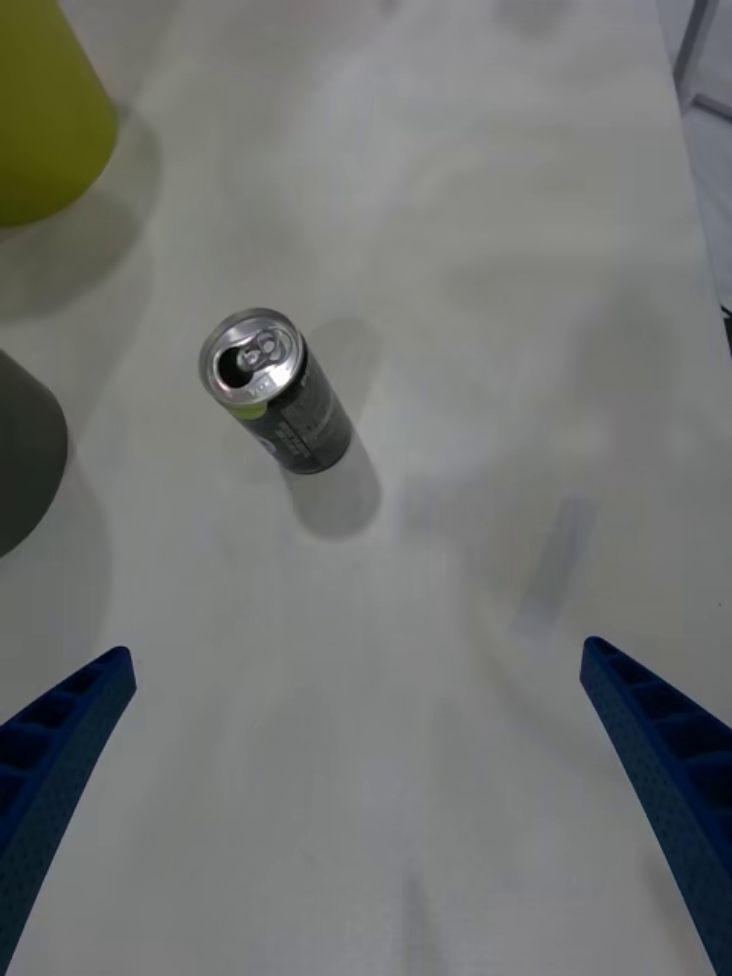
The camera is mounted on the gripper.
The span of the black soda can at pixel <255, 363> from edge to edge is 4.9 centimeters.
